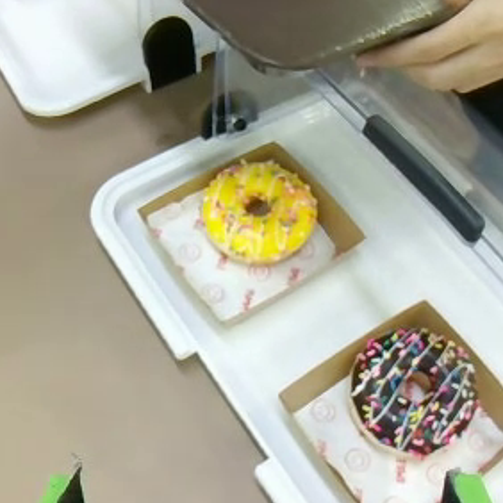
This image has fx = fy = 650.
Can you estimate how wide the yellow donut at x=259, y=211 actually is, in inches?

3.7 in.

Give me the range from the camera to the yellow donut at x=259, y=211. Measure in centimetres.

52.4 cm.

